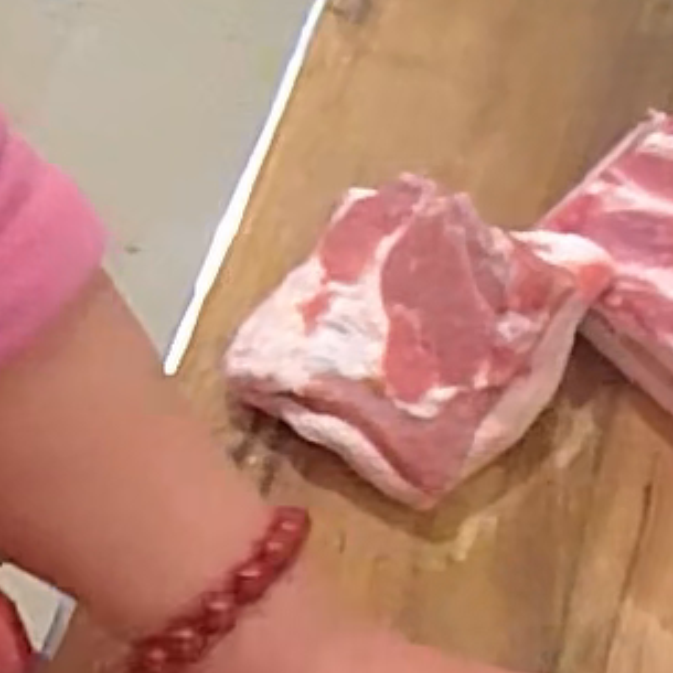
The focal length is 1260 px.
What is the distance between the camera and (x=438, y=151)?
0.605m

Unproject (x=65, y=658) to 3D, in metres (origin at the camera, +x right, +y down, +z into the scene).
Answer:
(-0.104, 0.126, 0.520)

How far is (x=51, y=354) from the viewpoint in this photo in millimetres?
355

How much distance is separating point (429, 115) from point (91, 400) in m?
0.295

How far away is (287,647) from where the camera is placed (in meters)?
0.383

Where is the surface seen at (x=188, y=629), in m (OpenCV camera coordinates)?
(-0.041, 0.084, 0.373)

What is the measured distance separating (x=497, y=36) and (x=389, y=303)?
7.14 inches

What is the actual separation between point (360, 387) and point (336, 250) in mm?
67

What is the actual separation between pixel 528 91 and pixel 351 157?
3.68 inches

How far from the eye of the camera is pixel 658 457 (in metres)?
0.520

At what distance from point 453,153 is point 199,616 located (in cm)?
30.2

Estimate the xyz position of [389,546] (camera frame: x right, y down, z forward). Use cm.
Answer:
(2.2, 8.5, 51.9)

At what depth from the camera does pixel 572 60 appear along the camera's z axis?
61.5 centimetres

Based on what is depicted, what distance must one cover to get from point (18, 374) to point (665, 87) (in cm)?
38.1

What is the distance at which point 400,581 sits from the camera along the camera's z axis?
51.4cm

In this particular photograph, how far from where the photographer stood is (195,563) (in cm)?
40.1

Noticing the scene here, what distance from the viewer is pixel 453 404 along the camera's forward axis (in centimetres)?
50.2

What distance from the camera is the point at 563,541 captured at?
1.688 feet
